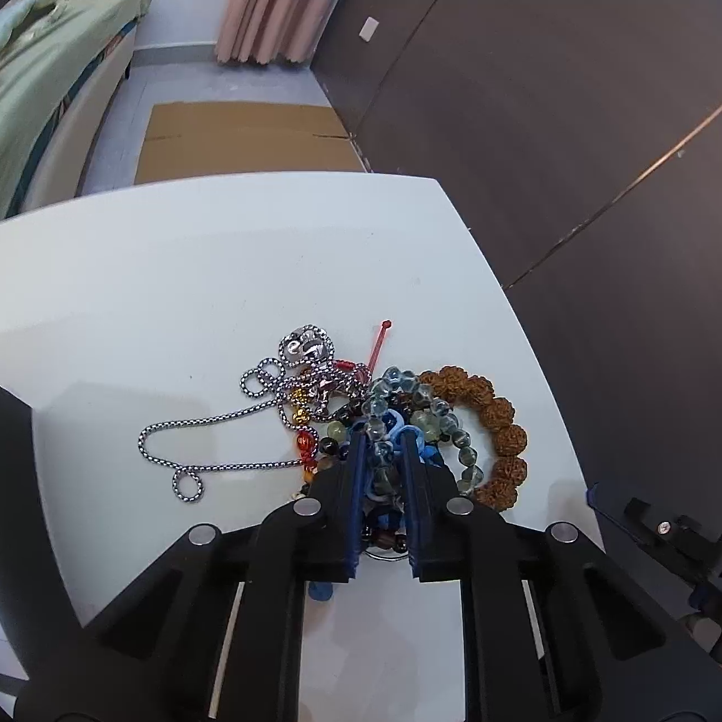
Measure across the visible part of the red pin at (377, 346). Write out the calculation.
True size ≈ 3.1 cm
Edges: (368, 370), (388, 319)
Size in pixels = √((388 - 368)² + (370 - 319)²) = 55 px
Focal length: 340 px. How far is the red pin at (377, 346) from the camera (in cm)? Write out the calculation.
Depth = focal length × true size / size in pixels = 340 × 3.1 / 55 = 19.2 cm
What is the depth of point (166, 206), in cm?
16.1
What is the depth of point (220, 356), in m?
0.147
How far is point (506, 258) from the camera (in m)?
0.633
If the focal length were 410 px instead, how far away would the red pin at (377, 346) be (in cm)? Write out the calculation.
Depth = focal length × true size / size in pixels = 410 × 3.1 / 55 = 23.1 cm
